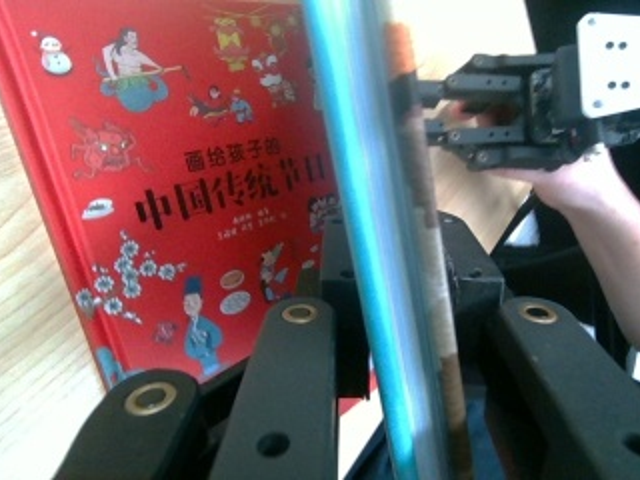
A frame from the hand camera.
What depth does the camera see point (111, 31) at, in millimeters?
189
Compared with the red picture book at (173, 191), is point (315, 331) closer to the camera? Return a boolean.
True
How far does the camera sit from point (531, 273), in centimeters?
49.5
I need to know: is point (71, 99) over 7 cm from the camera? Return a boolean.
True
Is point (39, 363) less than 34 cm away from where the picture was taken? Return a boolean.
True
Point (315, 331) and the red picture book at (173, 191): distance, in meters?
0.150
